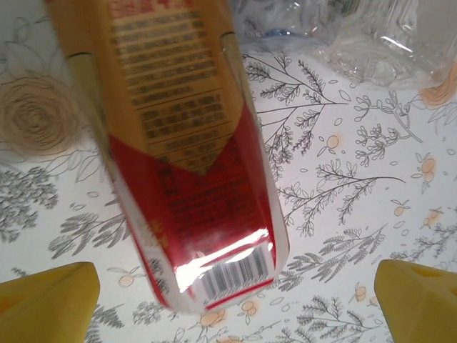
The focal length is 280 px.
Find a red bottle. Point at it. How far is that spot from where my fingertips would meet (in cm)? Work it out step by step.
Where the fingertips would meet: at (236, 273), depth ≈ 9.4 cm
Red bottle: at (186, 179), depth ≈ 9.8 cm
Forward = object depth - fingertip depth = 9.8 - 9.4 = 0.4 cm
Right of the fingertips ≈ -1.8 cm
Down from the fingertips ≈ -3.2 cm
Straight-line distance = √(forward² + right² + down²) = √(0.4² + (-1.8)² + (-3.2)²) = 3.7 cm
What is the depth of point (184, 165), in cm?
9.7
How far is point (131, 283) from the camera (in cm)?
17.0
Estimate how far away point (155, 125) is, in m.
0.091
